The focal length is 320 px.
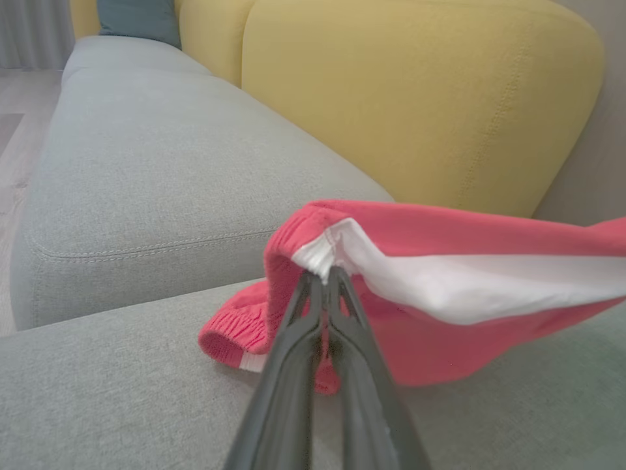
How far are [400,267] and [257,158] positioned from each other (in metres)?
0.469

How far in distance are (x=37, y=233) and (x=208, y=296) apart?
237 millimetres

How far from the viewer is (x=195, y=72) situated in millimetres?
1302

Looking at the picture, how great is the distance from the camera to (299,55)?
90.8cm

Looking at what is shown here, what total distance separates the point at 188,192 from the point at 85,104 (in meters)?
0.491

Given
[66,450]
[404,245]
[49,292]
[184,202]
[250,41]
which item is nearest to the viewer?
[404,245]

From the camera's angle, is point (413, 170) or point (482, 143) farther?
point (413, 170)

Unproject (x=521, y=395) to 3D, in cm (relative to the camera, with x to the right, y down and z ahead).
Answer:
(13.9, 10.7, 20.0)

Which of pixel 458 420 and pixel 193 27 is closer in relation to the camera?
pixel 458 420

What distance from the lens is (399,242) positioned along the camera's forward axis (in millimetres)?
118

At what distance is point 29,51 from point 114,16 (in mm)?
1222

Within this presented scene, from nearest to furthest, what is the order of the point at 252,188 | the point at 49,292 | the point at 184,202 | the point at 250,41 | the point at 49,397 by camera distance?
the point at 49,397, the point at 49,292, the point at 184,202, the point at 252,188, the point at 250,41

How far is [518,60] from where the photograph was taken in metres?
0.449

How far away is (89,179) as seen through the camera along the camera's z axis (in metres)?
0.422

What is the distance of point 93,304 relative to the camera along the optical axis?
0.334 metres

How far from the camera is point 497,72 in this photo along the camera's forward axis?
0.461 meters

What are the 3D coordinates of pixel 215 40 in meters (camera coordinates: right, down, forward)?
(-0.451, -0.899, 1.509)

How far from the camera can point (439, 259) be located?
12.4cm

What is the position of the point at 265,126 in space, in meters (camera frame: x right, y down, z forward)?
(-0.107, -0.242, 0.727)

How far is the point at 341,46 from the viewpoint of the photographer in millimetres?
747

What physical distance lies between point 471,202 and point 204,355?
50.4 cm

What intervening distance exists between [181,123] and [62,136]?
19.7 centimetres

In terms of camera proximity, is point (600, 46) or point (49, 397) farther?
point (600, 46)
